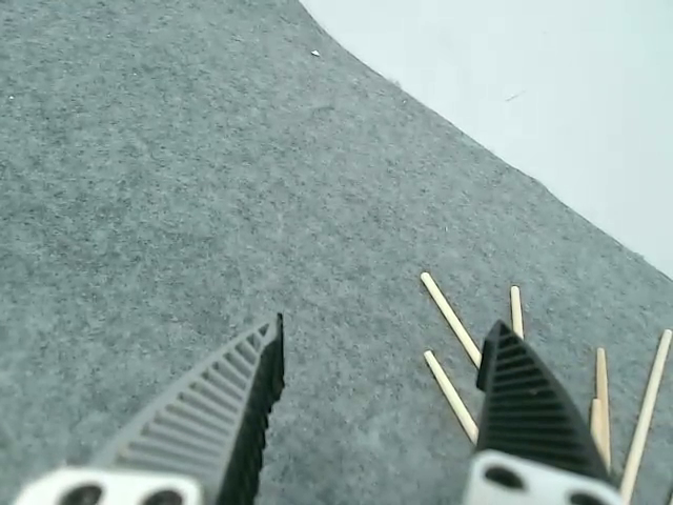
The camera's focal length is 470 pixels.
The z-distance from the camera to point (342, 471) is 7.7in.
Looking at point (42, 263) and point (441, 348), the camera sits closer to point (42, 263).
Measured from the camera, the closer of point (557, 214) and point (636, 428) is point (636, 428).
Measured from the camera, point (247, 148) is 12.3in away.
